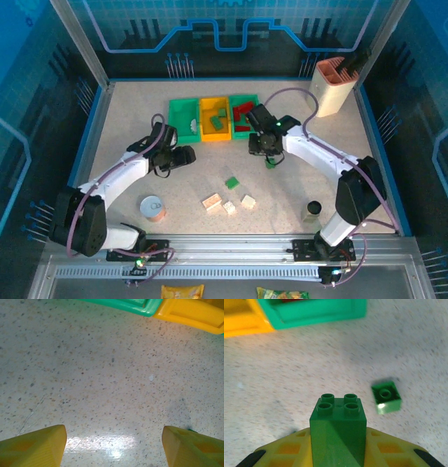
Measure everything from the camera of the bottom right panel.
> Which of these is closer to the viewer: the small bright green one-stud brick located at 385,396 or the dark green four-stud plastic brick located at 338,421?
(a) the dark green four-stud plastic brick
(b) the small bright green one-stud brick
a
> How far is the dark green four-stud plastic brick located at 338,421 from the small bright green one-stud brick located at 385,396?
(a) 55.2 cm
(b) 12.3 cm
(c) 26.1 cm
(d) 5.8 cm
b
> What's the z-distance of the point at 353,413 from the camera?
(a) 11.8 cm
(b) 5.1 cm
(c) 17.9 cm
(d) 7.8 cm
d
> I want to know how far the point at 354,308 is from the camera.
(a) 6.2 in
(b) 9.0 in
a
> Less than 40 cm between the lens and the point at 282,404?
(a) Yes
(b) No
a
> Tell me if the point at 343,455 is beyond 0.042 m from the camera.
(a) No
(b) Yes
b
